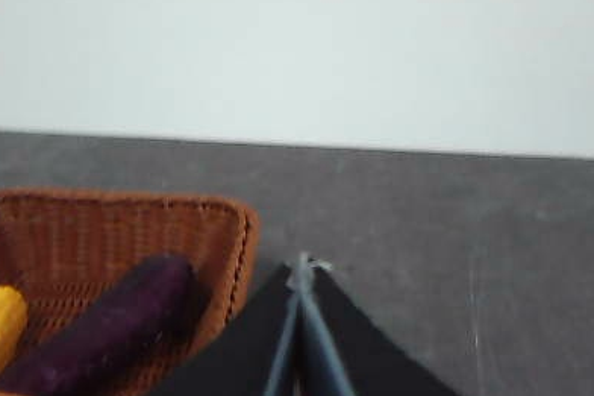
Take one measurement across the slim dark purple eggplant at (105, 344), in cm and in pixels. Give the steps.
Real span ≈ 3.5 cm
Opposite edges: (82, 314), (122, 365)
Span in the image = sqrt((122 - 82)^2 + (365 - 314)^2) = 65 px
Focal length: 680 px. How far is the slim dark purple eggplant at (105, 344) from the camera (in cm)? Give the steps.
Depth = focal length * real span / span in the image = 680 * 3.5 / 65 = 36.6 cm
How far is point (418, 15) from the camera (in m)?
0.71
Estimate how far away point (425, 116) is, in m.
0.76
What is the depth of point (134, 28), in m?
0.72
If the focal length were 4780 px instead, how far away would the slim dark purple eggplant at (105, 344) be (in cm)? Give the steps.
Depth = focal length * real span / span in the image = 4780 * 3.5 / 65 = 257.4 cm
